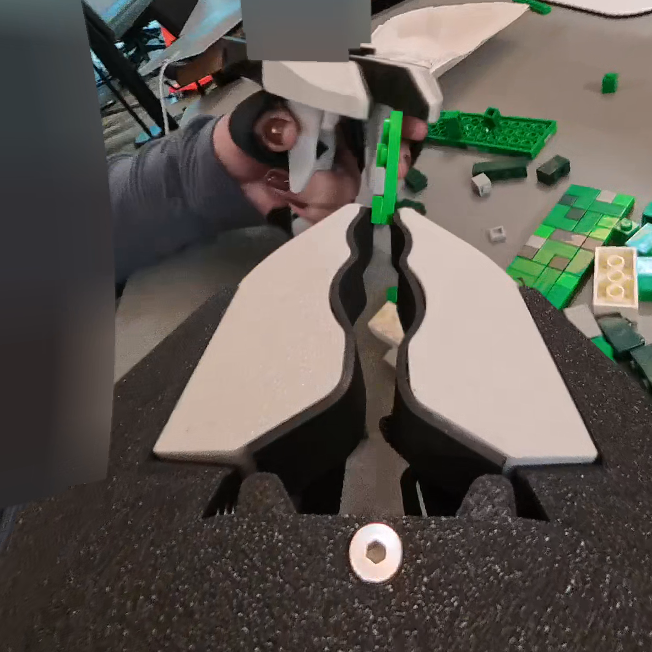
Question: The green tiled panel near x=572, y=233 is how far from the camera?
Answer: Around 20 cm.

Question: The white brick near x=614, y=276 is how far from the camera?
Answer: Around 17 cm.

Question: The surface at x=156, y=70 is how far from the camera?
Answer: Around 53 cm.

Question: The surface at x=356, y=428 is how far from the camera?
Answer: Around 8 cm.

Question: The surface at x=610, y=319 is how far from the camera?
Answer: Around 17 cm.

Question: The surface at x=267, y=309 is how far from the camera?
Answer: Around 9 cm.

